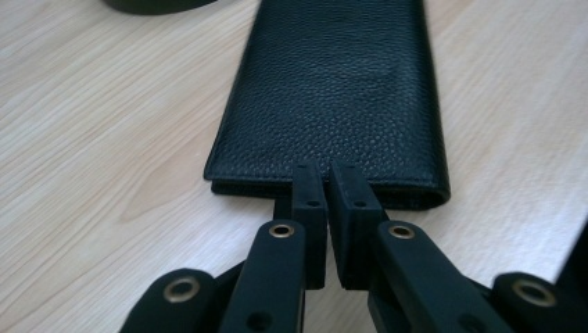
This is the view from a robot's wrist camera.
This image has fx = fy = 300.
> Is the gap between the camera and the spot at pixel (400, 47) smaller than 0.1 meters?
No.
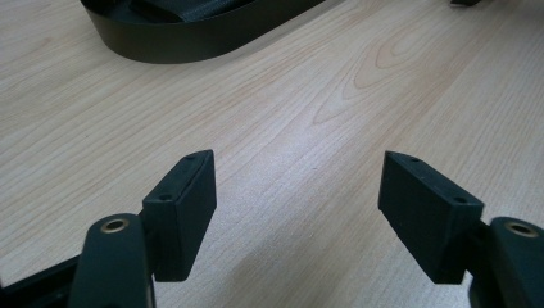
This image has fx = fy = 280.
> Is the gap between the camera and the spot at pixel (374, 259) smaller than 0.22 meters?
Yes.
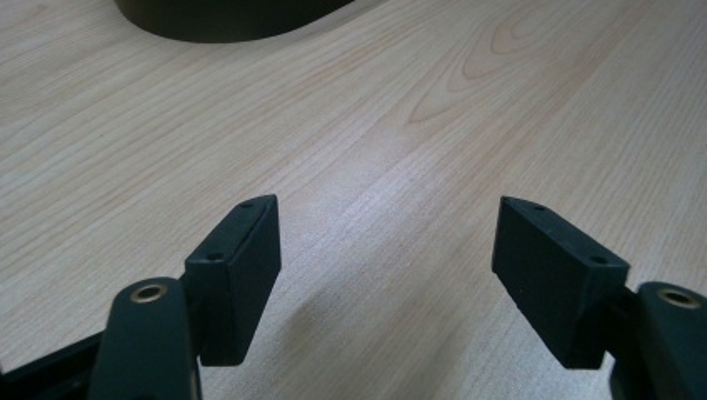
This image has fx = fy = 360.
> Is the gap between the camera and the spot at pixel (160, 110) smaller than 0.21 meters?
Yes.
